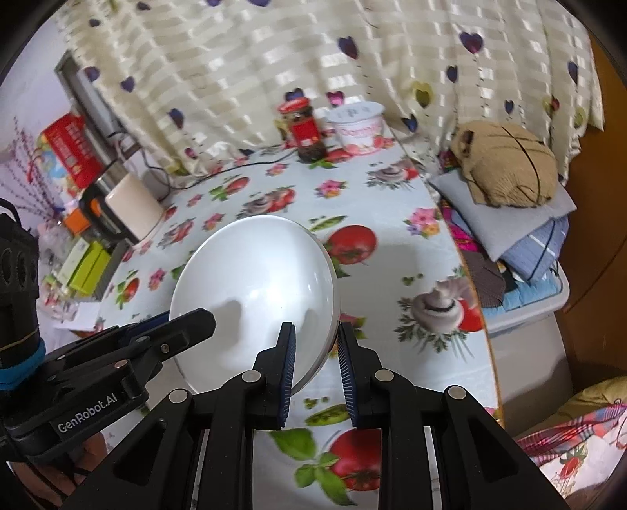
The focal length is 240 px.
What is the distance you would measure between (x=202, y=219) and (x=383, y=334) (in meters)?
0.441

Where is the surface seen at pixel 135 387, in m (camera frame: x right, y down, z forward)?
(-0.078, 0.053, 0.075)

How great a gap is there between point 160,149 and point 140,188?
12.2 centimetres

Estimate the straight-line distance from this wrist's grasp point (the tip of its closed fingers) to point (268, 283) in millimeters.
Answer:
58

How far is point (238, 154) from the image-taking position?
0.612 meters

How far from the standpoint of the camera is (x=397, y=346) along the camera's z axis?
8.65 inches

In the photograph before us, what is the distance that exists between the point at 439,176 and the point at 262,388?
0.660 meters

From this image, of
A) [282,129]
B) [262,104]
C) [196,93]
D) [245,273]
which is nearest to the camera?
[245,273]

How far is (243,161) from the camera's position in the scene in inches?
23.87

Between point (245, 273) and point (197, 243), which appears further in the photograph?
point (197, 243)

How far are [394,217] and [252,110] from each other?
45.4 centimetres

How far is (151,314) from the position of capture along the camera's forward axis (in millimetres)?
366

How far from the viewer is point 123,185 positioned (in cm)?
44.0

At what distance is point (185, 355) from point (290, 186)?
379 mm

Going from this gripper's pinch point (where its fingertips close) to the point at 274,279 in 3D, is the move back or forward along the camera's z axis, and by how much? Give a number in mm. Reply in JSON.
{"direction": "forward", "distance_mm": 40}

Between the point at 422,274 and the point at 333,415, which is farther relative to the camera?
the point at 422,274

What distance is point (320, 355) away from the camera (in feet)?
0.376

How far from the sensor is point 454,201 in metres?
0.518

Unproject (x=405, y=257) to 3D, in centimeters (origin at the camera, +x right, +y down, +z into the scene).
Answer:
(11.2, -1.2, 27.5)

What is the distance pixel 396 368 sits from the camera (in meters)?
0.207

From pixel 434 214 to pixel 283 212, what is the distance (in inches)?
9.52

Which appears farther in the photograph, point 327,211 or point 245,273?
point 327,211

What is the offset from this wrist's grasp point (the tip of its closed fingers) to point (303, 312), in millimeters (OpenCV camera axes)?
(-7, -7, 27)

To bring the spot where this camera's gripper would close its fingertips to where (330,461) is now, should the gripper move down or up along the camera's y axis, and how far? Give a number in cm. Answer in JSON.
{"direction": "down", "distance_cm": 14.4}

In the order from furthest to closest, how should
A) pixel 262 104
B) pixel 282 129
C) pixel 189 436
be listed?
pixel 282 129
pixel 262 104
pixel 189 436

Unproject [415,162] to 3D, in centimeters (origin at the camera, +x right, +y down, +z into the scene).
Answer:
(26.1, -26.6, 53.6)

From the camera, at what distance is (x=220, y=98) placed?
45.3 centimetres
